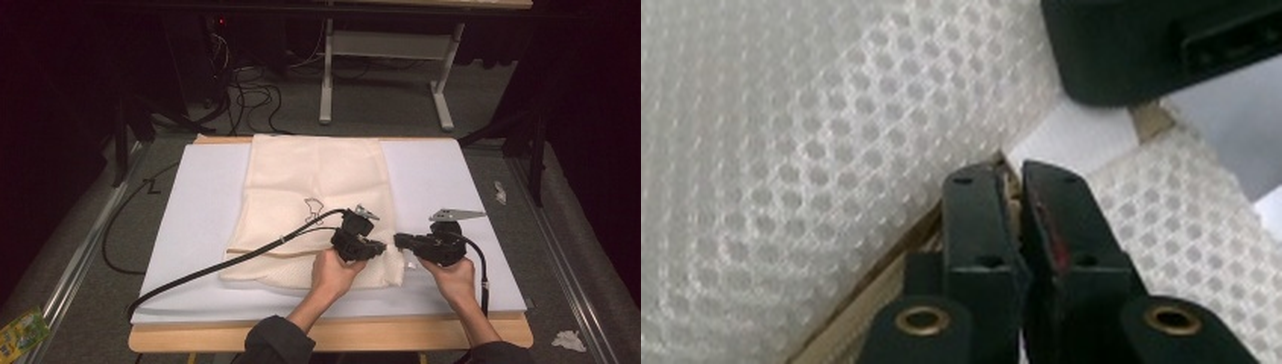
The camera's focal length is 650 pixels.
farther from lens, the spot at pixel (937, 260) or the spot at pixel (824, 219)	the spot at pixel (824, 219)
the spot at pixel (824, 219) → the white label @ (1080, 138) length	0.051 meters
range to the spot at pixel (961, 311)	0.071 meters
